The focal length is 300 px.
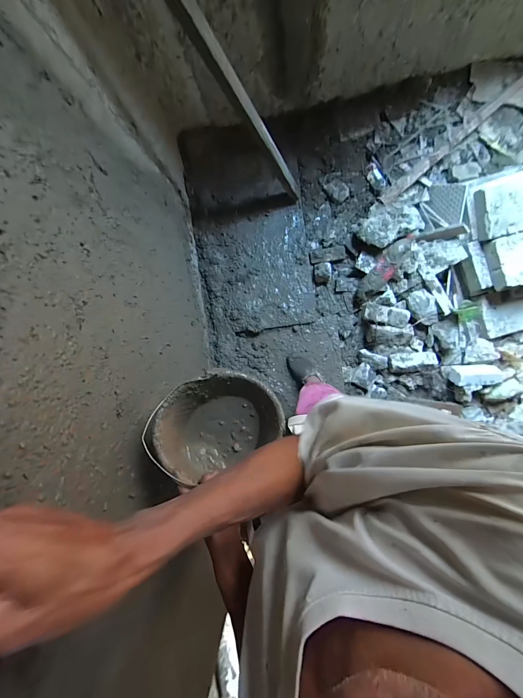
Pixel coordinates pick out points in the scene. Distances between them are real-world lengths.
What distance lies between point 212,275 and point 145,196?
572 millimetres

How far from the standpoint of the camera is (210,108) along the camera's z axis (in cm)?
129.3

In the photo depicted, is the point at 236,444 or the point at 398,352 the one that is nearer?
the point at 236,444

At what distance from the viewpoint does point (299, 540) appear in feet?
0.89

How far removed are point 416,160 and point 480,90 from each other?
0.42 meters

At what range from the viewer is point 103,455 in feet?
1.77

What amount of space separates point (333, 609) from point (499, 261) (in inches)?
58.39

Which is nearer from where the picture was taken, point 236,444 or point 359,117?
point 236,444

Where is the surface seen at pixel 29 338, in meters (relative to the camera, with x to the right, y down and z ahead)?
(-0.328, -0.014, 0.419)

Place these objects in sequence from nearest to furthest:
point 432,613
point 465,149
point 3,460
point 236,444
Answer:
point 432,613 → point 3,460 → point 236,444 → point 465,149

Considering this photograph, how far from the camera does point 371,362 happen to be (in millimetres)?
1443

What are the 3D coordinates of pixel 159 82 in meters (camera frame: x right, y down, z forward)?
(-0.373, -0.972, 1.080)

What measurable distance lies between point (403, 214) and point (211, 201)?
0.89 meters

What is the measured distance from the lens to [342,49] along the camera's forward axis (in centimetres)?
110.5

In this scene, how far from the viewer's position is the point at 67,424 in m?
0.47

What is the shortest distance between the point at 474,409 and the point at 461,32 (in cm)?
158.6

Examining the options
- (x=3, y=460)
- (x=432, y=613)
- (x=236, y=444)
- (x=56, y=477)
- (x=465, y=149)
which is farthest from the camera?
(x=465, y=149)

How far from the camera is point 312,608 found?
18.7 cm

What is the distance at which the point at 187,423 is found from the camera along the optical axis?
71.5cm

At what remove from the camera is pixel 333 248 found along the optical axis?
139.9 centimetres

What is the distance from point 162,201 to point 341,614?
3.714ft

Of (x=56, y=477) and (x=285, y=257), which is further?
(x=285, y=257)

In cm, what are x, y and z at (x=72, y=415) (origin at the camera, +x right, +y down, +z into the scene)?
(-30.4, 10.7, 47.6)
